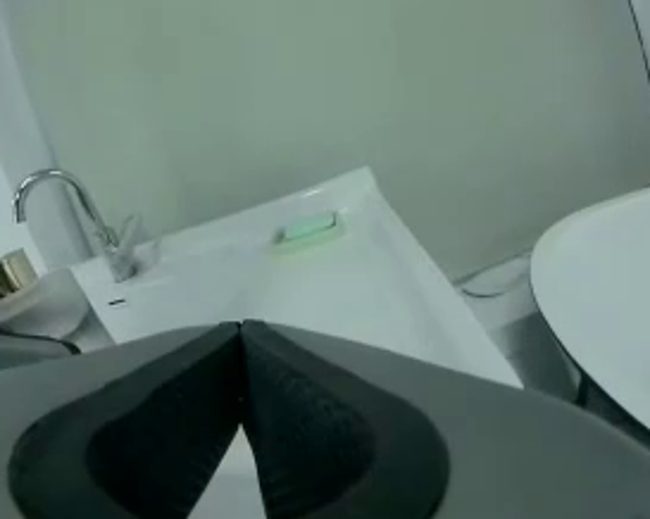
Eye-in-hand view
The 3D distance between the bottle at (15, 286) and point (334, 244) comes to 436 millimeters.
Point (163, 305) is more remote from the camera than the bottle at (15, 286) by 435 millimeters.
Relative to point (334, 244), point (427, 191) is further back by 276 millimeters.
The camera sees point (332, 148) at a depth of 778 millimeters.
distance from point (427, 191) to point (163, 305) is roughly 609 millimeters
